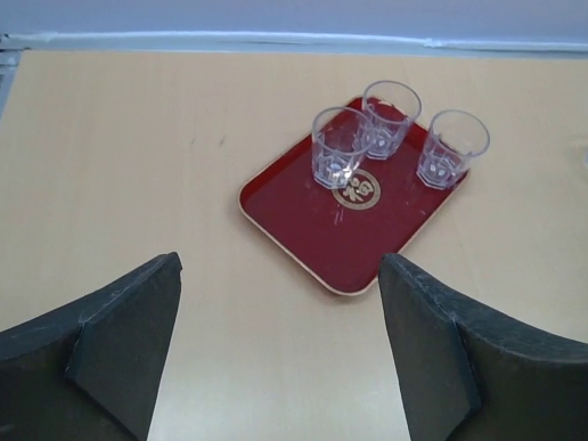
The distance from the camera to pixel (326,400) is 38.1 cm.
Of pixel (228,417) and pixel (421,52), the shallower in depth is pixel (228,417).
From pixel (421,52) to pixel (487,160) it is 20.1 cm.
